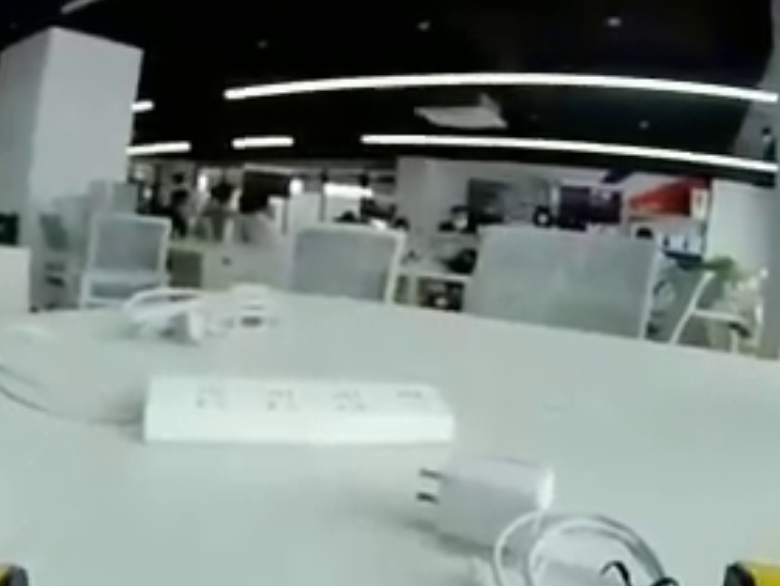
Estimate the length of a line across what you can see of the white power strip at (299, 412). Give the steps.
Physical size ≈ 20.9 cm
Endpoints: (141, 406), (454, 418)
Size in the image = √((454 − 141)² + (418 − 406)²) = 313 px
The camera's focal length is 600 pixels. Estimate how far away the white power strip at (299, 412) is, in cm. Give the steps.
Depth = focal length × physical size / size in the image = 600 × 20.9 / 313 = 40.1 cm
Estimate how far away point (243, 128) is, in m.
4.94
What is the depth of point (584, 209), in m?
4.30
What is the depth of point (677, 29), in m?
3.09
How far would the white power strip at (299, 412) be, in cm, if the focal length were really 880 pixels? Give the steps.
Depth = focal length × physical size / size in the image = 880 × 20.9 / 313 = 58.8 cm
